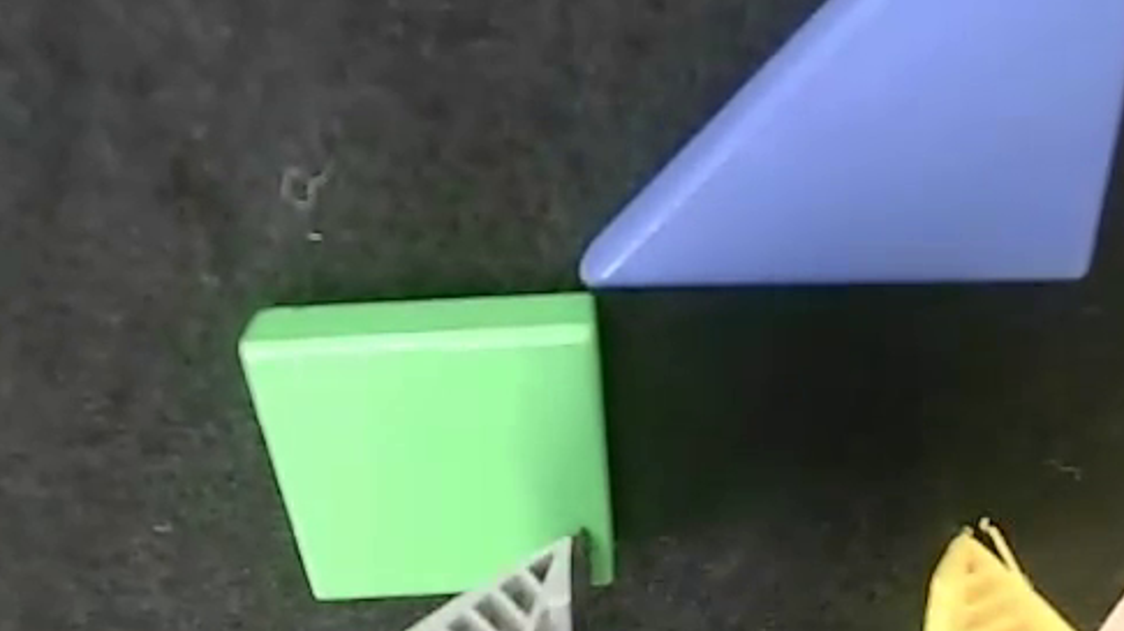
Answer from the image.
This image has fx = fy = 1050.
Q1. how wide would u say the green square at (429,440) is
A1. About 3.6 cm

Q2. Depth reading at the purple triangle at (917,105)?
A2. About 9.1 cm

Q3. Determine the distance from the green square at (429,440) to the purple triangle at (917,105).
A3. About 5.8 cm

